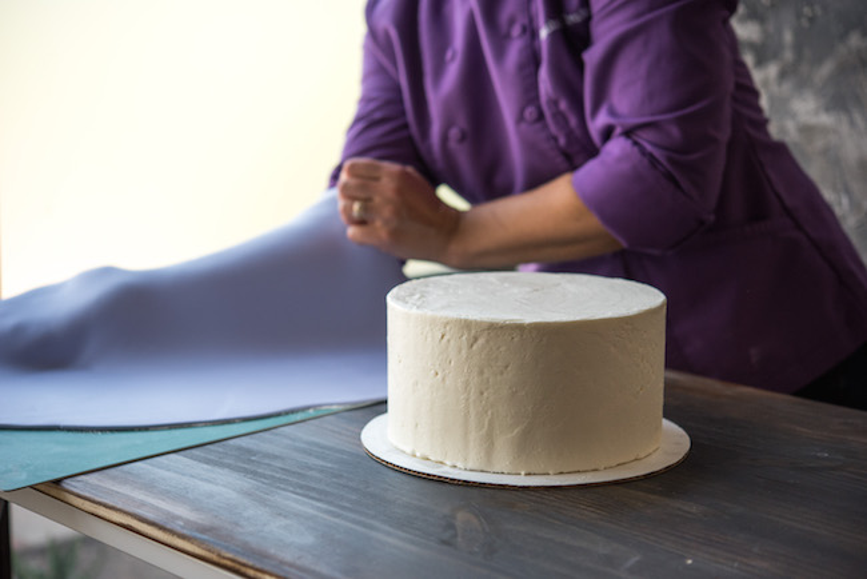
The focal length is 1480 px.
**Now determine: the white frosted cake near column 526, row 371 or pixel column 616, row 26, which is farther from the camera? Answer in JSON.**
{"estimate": "pixel column 616, row 26"}

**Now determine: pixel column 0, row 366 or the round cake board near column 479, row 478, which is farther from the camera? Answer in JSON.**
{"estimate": "pixel column 0, row 366"}

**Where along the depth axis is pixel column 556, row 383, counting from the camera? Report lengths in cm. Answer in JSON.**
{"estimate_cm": 110.1}

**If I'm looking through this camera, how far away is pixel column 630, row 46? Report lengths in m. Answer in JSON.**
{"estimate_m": 1.343}

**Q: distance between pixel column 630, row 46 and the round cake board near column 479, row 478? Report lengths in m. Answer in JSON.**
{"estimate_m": 0.460}

